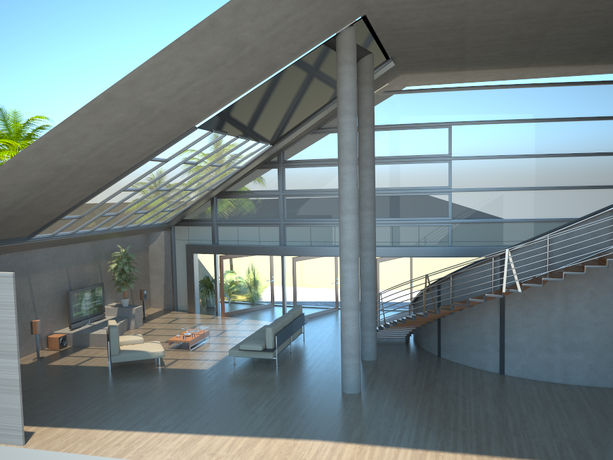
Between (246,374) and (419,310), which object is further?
(419,310)

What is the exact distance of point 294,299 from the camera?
17.9 metres

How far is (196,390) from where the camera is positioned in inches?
468

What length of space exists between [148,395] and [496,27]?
10097 mm

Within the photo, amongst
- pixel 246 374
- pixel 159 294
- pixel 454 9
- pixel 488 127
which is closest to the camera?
pixel 454 9

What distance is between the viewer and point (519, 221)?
664 inches

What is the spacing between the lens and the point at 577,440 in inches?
364

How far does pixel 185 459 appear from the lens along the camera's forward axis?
8.78m

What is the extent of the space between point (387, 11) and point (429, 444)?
746 cm

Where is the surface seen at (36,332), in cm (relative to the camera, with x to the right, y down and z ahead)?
(-650, 246, 1428)

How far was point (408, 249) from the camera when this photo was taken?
17.2m

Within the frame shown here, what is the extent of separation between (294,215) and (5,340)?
33.6ft

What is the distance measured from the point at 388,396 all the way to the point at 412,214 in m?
7.15

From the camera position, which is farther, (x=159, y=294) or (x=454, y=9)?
(x=159, y=294)

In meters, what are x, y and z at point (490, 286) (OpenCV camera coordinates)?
(3.87, 1.18, 12.67)

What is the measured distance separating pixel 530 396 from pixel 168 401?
6787 mm

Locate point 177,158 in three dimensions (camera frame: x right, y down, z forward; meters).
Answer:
(-2.86, -1.58, 13.24)

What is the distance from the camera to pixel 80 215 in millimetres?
13497

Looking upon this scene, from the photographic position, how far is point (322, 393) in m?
11.6

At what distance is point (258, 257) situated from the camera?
19.9 metres

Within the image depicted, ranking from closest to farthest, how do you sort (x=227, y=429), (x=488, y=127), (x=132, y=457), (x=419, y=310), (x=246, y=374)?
(x=132, y=457), (x=227, y=429), (x=246, y=374), (x=419, y=310), (x=488, y=127)

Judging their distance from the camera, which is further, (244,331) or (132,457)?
(244,331)

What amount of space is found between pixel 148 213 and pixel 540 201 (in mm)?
10924
